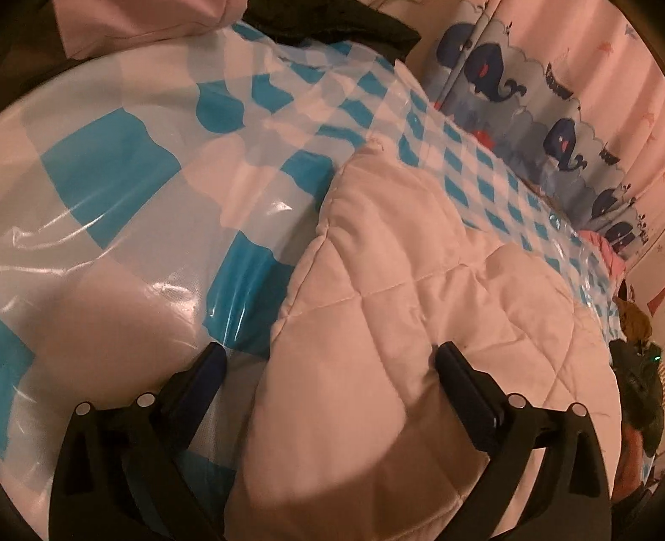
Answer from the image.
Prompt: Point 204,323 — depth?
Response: 0.089m

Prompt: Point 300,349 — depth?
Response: 0.090m

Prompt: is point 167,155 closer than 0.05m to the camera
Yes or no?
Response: no

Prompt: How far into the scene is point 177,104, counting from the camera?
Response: 0.109m

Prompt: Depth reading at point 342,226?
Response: 0.126m

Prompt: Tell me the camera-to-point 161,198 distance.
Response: 0.097m

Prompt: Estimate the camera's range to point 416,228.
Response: 0.134m

